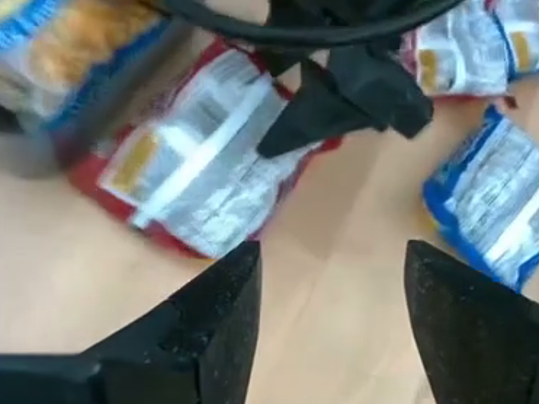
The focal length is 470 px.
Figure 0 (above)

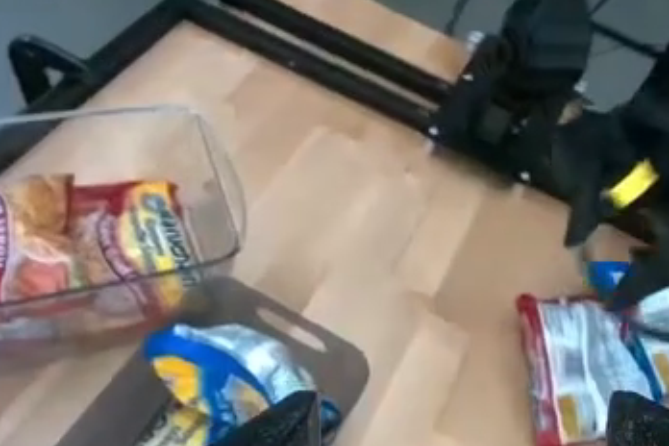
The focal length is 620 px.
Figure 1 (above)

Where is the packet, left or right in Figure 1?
Right.
